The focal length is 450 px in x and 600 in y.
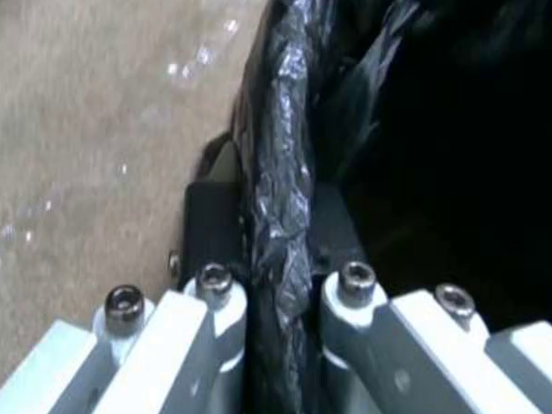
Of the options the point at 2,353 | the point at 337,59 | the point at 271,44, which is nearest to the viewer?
the point at 271,44

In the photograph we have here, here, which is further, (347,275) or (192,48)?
(192,48)

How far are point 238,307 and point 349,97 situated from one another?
0.082 metres

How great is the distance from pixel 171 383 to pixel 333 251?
0.161 ft

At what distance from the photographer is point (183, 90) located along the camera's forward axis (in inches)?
16.64

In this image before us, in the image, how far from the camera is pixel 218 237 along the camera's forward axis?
11.1 centimetres

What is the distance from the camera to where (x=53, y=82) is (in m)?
0.363

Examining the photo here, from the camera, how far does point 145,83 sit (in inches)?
15.94

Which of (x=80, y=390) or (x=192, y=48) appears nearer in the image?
(x=80, y=390)

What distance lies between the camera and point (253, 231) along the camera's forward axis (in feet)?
0.352

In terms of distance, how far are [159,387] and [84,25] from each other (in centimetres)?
39.1

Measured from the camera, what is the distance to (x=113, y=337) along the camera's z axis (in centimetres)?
8.5

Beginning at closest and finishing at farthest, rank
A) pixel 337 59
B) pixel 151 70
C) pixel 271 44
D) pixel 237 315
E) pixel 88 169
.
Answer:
1. pixel 237 315
2. pixel 271 44
3. pixel 337 59
4. pixel 88 169
5. pixel 151 70

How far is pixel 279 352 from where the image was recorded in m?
0.098

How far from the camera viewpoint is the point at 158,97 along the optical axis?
0.407 meters

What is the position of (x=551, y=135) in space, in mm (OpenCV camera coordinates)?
(115, -23, 204)

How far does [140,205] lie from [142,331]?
29.8 cm

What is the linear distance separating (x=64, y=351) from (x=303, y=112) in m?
0.072

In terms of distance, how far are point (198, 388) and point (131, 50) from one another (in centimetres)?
37.4

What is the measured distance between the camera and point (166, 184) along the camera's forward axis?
382 millimetres

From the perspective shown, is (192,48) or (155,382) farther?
(192,48)

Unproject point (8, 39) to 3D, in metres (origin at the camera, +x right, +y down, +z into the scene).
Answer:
(-0.231, -0.109, 0.356)

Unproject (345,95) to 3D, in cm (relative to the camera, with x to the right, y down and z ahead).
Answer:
(2.3, -2.9, 15.6)
